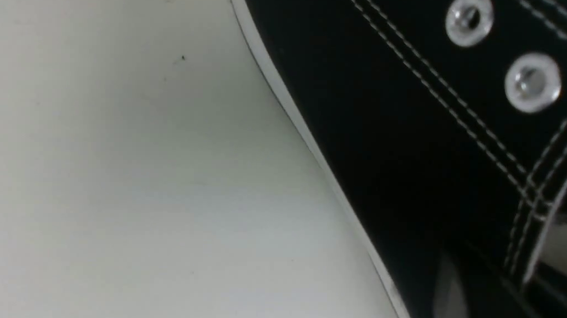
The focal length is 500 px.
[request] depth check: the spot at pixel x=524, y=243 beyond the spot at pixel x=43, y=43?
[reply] no
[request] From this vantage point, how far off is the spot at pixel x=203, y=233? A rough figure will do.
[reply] 16 cm
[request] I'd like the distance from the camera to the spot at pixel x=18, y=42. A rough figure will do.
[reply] 16 cm
